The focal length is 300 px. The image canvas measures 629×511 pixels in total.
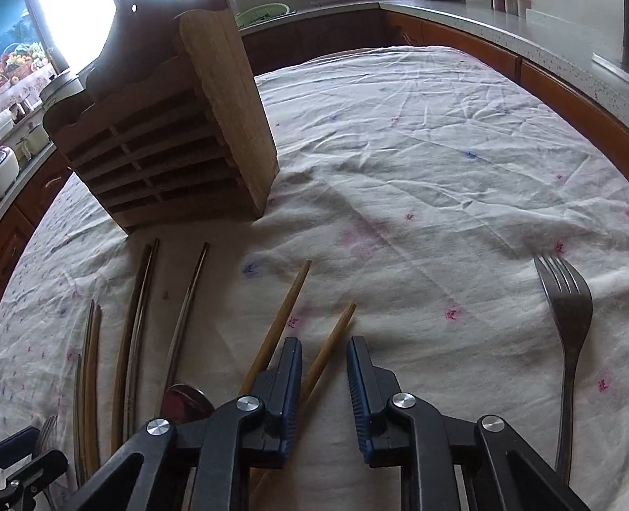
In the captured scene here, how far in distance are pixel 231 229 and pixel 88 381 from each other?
145 millimetres

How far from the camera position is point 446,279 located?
0.442ft

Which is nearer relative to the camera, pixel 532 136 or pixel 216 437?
pixel 216 437

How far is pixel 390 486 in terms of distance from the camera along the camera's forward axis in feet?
0.28

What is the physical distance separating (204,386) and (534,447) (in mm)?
152

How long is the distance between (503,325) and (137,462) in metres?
0.15

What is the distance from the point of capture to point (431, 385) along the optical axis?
106 millimetres

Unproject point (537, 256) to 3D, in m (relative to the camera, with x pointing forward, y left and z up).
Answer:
(0.128, -0.120, 0.001)

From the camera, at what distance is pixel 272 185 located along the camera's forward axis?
0.21 meters

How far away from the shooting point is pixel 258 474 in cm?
9.6

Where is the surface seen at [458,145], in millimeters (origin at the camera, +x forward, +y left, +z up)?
(198, -109, 85)

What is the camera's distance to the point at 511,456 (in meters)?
0.05

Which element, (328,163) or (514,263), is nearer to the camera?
(514,263)

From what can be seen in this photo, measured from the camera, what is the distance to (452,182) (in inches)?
6.86

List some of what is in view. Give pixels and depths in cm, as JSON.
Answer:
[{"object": "bamboo chopstick", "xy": [337, 332], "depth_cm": 13.0}]

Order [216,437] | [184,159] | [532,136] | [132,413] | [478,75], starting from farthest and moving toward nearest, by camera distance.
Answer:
[478,75] > [532,136] > [184,159] > [132,413] > [216,437]

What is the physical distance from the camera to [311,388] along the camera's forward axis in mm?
117

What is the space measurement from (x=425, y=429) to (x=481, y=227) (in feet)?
0.40
